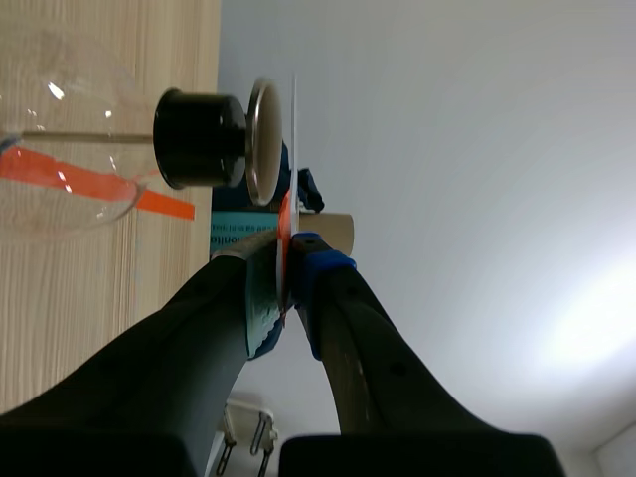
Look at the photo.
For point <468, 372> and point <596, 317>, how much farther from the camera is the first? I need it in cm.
30.1 centimetres
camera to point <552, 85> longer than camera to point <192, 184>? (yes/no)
yes
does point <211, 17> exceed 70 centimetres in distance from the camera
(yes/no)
no
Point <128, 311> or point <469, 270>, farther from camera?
point <469, 270>
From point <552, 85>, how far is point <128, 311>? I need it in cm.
106.0 centimetres
